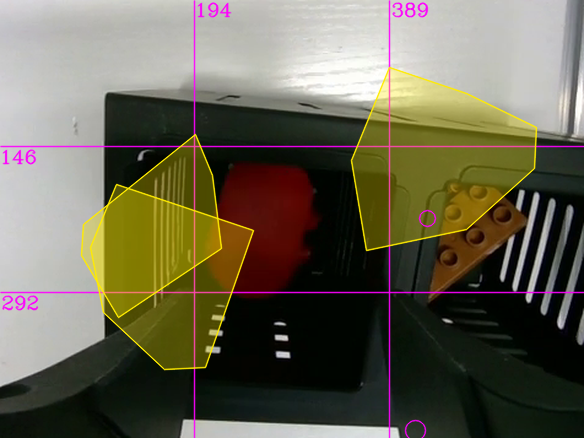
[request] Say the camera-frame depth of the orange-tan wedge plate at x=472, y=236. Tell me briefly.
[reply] Roughly 0.231 meters from the viewpoint.
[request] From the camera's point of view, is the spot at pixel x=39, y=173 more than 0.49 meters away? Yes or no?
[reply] No
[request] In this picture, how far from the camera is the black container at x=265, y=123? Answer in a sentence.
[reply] That's 0.141 meters.
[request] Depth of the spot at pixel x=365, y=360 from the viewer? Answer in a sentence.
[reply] It's about 0.166 meters away.
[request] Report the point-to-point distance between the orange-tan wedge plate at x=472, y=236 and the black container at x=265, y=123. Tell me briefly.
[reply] Straight line: 0.136 meters.
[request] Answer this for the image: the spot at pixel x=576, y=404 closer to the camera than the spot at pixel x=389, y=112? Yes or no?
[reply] Yes
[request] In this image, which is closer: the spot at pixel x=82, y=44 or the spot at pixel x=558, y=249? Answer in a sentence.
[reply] The spot at pixel x=558, y=249 is nearer.
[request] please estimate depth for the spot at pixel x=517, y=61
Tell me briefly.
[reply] 0.271 meters.
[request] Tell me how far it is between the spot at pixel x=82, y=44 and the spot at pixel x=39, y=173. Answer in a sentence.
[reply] They're about 0.074 meters apart.
